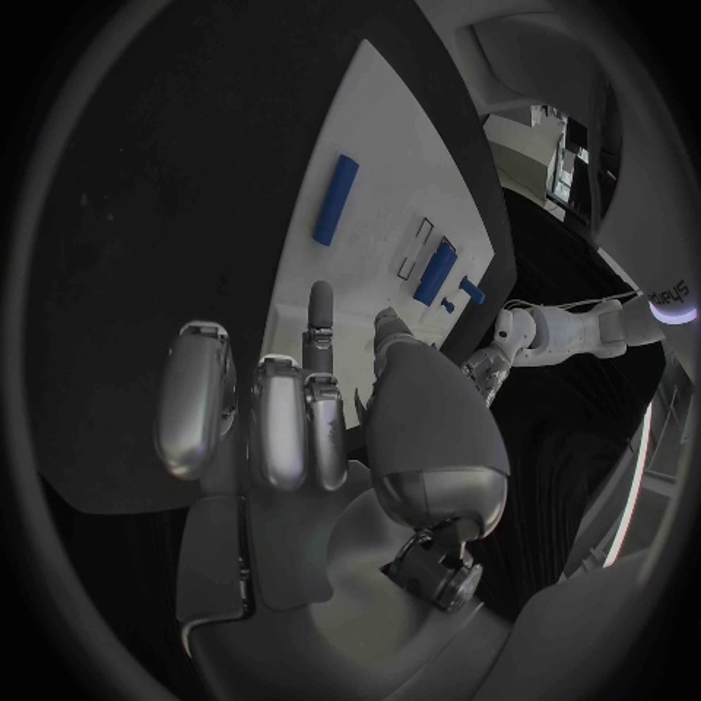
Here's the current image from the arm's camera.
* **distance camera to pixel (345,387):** 26.2 centimeters.
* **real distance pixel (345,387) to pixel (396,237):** 16.3 centimeters.
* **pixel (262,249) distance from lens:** 12.4 centimeters.
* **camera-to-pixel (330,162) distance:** 11.0 centimeters.
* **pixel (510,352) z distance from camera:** 37.0 centimeters.
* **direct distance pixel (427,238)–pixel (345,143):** 11.3 centimeters.
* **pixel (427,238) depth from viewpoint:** 17.9 centimeters.
